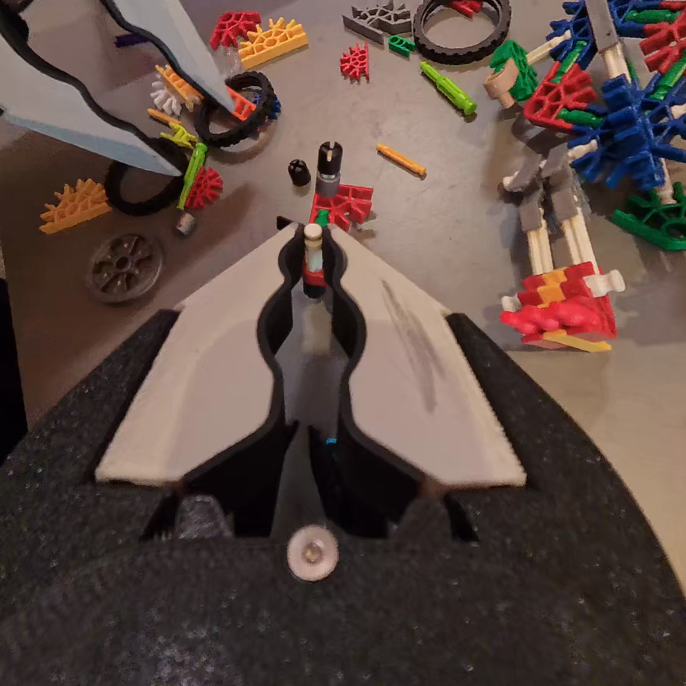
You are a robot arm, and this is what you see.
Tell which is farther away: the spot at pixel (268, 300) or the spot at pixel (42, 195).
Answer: The spot at pixel (42, 195)
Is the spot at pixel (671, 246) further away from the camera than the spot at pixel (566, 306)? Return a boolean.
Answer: True
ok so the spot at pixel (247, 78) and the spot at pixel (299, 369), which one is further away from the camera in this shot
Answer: The spot at pixel (247, 78)
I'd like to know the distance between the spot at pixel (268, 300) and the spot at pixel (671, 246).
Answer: 143 mm
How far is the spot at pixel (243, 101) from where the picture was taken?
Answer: 197 mm
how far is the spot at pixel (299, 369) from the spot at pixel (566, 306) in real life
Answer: 95 mm
